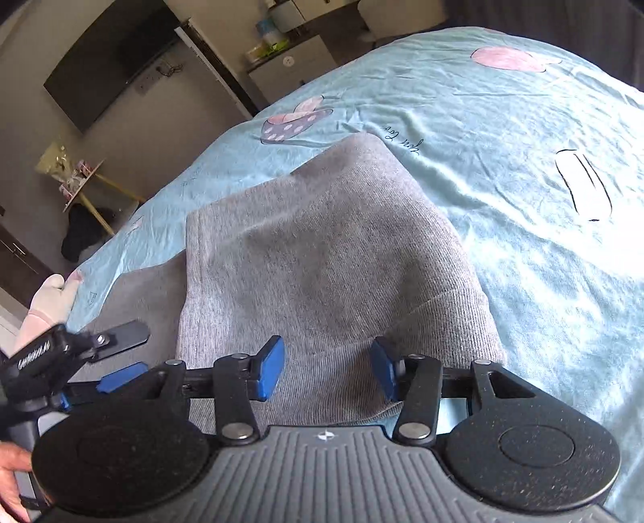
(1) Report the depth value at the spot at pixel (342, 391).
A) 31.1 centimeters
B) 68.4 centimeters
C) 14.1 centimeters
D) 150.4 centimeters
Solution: C
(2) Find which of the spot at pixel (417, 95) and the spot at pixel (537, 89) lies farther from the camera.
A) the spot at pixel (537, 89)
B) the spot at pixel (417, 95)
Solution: B
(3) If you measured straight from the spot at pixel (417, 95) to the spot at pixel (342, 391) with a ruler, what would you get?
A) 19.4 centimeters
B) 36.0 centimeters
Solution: B
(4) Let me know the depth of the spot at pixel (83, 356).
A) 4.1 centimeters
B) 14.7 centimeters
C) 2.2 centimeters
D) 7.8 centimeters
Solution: B
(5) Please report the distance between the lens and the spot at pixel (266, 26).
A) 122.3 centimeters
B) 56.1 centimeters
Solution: A
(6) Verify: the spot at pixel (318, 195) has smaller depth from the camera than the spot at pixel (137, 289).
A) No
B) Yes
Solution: B
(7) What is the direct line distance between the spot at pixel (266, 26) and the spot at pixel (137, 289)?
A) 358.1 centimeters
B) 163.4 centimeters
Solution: B
